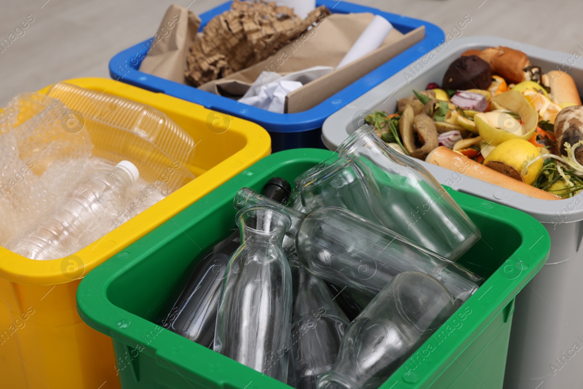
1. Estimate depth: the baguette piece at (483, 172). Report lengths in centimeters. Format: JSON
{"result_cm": 107.2}
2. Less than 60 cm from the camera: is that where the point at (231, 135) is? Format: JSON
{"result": false}
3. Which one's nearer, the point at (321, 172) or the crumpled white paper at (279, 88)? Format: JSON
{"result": "point at (321, 172)"}
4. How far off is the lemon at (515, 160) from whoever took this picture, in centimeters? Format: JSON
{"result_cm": 108.4}
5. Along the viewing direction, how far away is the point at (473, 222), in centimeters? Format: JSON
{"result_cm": 92.4}
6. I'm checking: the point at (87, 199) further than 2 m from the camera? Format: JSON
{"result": false}
